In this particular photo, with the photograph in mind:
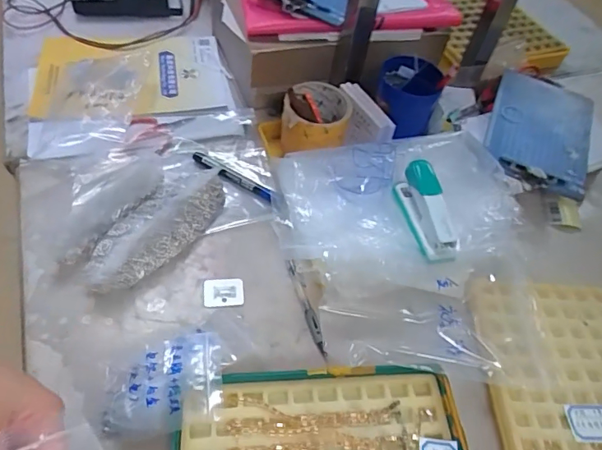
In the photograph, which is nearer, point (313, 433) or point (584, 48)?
point (313, 433)

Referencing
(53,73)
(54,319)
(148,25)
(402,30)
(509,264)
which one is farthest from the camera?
(148,25)

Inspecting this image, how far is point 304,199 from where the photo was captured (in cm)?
57.3

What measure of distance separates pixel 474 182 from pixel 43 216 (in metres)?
0.55

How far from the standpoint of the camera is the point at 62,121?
65.8 centimetres

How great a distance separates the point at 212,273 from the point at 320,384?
183 mm

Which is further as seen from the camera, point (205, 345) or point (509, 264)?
point (509, 264)

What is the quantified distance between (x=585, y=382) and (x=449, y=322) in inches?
6.03

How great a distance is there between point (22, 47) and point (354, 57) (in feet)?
1.87

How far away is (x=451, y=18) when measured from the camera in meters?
0.69

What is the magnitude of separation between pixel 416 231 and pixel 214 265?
0.801 feet

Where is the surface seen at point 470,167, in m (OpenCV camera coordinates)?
(0.225, -0.076, 0.631)

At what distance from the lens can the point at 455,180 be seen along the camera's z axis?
638mm

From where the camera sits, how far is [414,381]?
49.5cm

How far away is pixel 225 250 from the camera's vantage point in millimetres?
586

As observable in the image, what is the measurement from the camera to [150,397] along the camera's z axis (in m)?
0.44

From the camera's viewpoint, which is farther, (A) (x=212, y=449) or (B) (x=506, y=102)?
(B) (x=506, y=102)

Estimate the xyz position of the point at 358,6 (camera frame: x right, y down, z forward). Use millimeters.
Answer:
(76, -291, 632)

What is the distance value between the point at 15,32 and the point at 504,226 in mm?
838

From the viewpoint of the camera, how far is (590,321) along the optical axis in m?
0.57

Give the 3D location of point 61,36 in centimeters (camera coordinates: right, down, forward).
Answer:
(-41.3, -32.5, 82.1)

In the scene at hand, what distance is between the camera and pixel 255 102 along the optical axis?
0.70m

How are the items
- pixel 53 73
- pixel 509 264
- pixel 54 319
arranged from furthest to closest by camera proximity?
1. pixel 53 73
2. pixel 509 264
3. pixel 54 319
